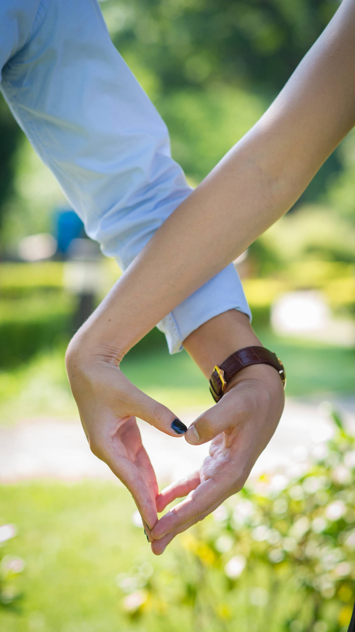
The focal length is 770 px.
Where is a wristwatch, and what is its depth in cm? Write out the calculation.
Location: (240, 364)
Edge pixels: (209, 380), (275, 355)
Apparent span = sqrt((275 - 209)**2 + (380 - 355)**2) = 71 px
Real span ~ 6.2 cm
Depth = focal length * real span / apparent span = 770 * 6.2 / 71 = 67.2 cm
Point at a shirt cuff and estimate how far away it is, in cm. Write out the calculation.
Location: (204, 306)
Edge pixels: (165, 335), (240, 281)
Apparent span = sqrt((240 - 165)**2 + (335 - 281)**2) = 92 px
Real span ~ 8.5 cm
Depth = focal length * real span / apparent span = 770 * 8.5 / 92 = 71.1 cm
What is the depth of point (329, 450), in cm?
101.0
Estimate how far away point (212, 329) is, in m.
0.711
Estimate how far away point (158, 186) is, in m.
0.715
